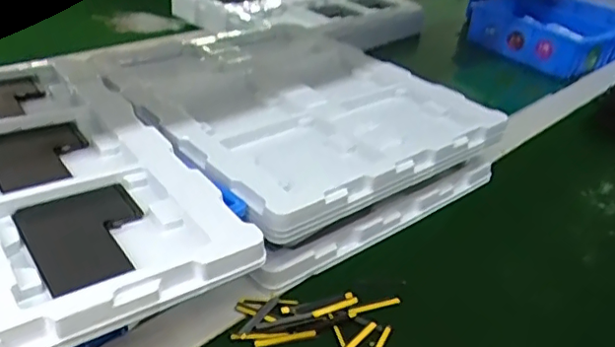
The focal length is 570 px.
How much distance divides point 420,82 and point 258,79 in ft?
0.571

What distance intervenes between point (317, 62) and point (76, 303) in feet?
1.417

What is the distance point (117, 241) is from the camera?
322mm

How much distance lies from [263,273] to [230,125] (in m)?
0.144

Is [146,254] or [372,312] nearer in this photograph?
[146,254]

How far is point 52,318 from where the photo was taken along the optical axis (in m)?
0.258

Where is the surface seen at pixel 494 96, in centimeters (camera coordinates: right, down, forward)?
(35.7, -14.8, 108.2)

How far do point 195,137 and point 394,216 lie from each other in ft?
0.576

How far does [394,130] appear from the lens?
50.3 centimetres

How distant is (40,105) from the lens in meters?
0.453

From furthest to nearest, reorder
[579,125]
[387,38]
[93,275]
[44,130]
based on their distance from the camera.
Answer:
[387,38] > [579,125] > [44,130] > [93,275]

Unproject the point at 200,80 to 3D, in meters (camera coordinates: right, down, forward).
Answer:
(-0.104, -0.090, 0.550)

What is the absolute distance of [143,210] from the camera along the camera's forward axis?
13.60 inches

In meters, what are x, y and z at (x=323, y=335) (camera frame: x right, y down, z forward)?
(0.010, 0.105, 0.365)

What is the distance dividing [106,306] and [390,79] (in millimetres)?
435

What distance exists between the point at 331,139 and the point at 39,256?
255mm

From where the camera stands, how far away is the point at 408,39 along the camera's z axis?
1034mm

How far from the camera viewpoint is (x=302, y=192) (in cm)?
39.8

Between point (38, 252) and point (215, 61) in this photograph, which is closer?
point (38, 252)

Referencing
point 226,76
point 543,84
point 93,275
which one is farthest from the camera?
point 543,84

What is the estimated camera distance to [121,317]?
27.7 cm

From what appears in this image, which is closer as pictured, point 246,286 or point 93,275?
point 93,275

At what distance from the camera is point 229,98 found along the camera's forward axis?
1.762 feet
